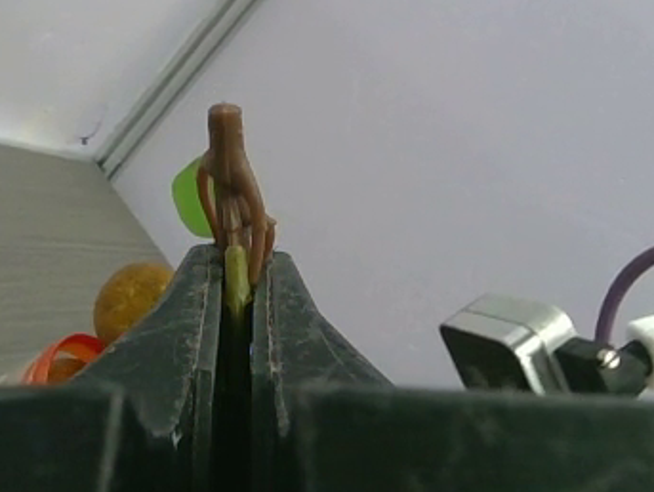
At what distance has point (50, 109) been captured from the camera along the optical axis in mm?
796

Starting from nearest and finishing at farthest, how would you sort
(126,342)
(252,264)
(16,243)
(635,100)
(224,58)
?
1. (126,342)
2. (252,264)
3. (16,243)
4. (635,100)
5. (224,58)

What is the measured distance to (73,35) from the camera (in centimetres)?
73.9

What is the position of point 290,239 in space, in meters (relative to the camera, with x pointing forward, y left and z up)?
(0.826, 0.041, 0.008)

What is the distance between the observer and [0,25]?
0.666 m

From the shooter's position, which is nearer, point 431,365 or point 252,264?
point 252,264

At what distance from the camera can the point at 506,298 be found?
0.860ft

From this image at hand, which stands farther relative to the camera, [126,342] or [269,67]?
[269,67]

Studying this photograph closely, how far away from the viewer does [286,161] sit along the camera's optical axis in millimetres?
834

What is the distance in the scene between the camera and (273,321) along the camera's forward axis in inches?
4.16

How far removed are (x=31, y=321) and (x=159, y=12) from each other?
0.398 meters

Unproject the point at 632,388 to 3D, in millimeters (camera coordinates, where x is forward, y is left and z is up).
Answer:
(231, -88, -41)

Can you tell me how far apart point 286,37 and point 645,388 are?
2.239ft

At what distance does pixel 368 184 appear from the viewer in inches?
31.22

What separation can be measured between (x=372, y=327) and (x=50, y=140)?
0.416 m

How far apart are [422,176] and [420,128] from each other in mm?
50

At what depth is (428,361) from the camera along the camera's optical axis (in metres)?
0.759

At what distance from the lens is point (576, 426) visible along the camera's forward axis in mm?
36

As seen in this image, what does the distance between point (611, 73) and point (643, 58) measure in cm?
2.9

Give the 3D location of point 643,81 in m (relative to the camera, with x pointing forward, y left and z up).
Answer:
(0.694, -0.283, 0.150)

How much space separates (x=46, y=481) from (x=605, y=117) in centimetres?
73.5

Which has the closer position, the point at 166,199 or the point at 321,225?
the point at 321,225

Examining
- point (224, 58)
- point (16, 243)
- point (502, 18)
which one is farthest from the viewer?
point (224, 58)
